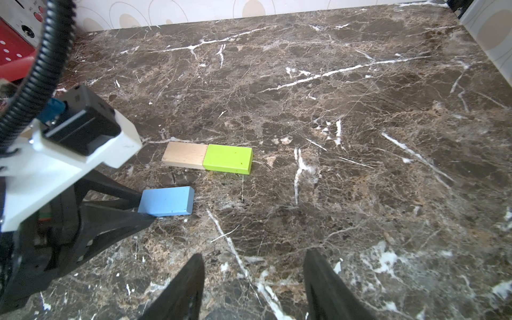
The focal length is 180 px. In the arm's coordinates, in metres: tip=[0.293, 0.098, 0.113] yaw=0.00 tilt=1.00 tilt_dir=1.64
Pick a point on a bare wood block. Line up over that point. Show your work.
Bare wood block: pixel (184, 155)
Spot straight below the gripper: (267, 266)
Offset right in the image ≈ -0.106 m
Offset up in the image ≈ 0.119 m
Image right, in the arm's axes = (cos(yaw), sin(yaw)) = (cos(0.00), sin(0.00)) = (1.000, 0.000)
Image up, in the arm's axes = (-sin(yaw), cos(yaw)) = (0.000, 1.000)
Move = offset right × image right + offset up × image up = -0.106 × (1.000, 0.000) + 0.119 × (0.000, 1.000) = (-0.106, 0.119) m
New position = tip + move = (0.293, 0.098) + (-0.106, 0.119) = (0.187, 0.217) m
Distance to move = √((-0.106)² + 0.119²) = 0.159 m
Lined up already (within 0.02 m)? 0.159 ≥ 0.02, so no
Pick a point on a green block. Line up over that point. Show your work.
Green block: pixel (224, 158)
Spot straight below the gripper: (267, 266)
Offset right in the image ≈ -0.050 m
Offset up in the image ≈ 0.111 m
Image right, in the arm's axes = (cos(yaw), sin(yaw)) = (cos(0.00), sin(0.00)) = (1.000, 0.000)
Image up, in the arm's axes = (-sin(yaw), cos(yaw)) = (0.000, 1.000)
Move = offset right × image right + offset up × image up = -0.050 × (1.000, 0.000) + 0.111 × (0.000, 1.000) = (-0.050, 0.111) m
New position = tip + move = (0.293, 0.098) + (-0.050, 0.111) = (0.243, 0.209) m
Distance to move = √((-0.050)² + 0.111²) = 0.122 m
Lined up already (within 0.02 m)? 0.122 ≥ 0.02, so no
